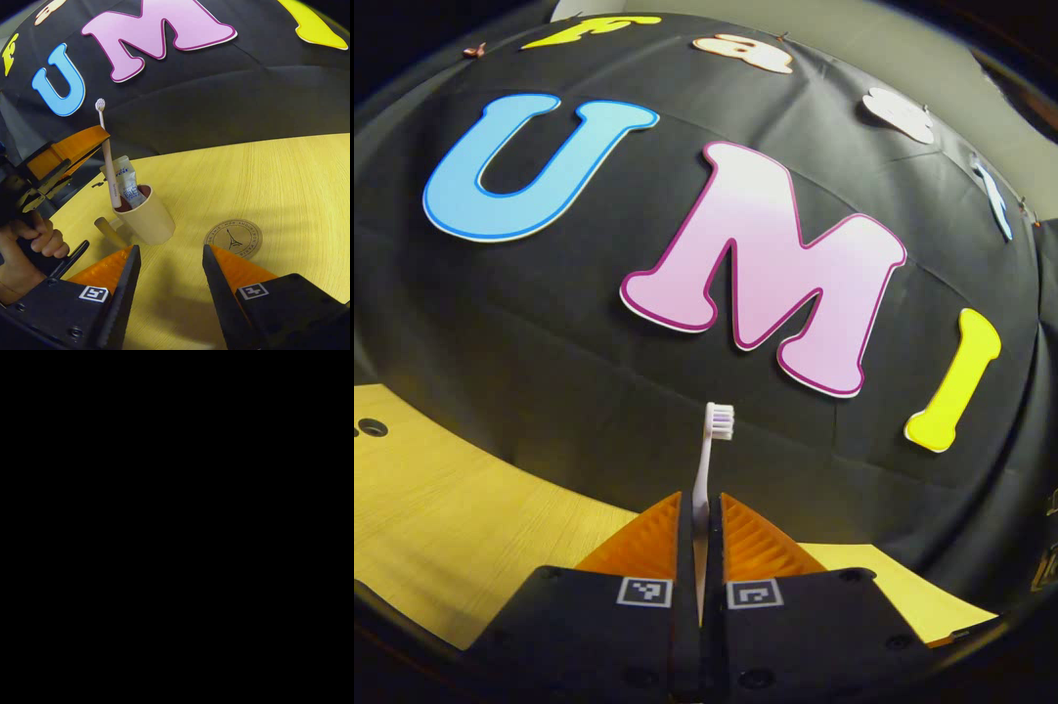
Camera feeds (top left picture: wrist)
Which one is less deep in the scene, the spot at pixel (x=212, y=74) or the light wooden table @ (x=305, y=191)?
Going with the light wooden table @ (x=305, y=191).
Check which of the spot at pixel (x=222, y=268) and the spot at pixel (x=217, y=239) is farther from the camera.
Farther: the spot at pixel (x=217, y=239)
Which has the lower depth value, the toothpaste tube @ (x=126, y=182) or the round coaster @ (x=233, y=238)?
I'd say the round coaster.
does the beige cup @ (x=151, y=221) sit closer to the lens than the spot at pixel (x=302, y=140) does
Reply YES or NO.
YES.
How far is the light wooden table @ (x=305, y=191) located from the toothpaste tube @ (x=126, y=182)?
Somewhere around 12.2 in.
